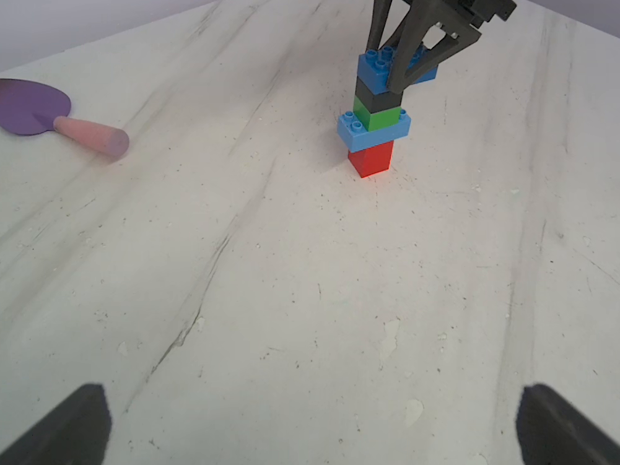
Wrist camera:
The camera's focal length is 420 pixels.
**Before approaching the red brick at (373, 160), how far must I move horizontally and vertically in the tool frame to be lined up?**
Shift 0.052 m right and 0.091 m down.

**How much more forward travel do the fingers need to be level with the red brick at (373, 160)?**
Roughly 0.316 m ahead of the tips.

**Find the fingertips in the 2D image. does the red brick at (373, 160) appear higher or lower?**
The red brick at (373, 160) is higher in the 2D image.

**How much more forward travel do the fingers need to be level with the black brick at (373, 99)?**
Roughly 0.286 m ahead of the tips.

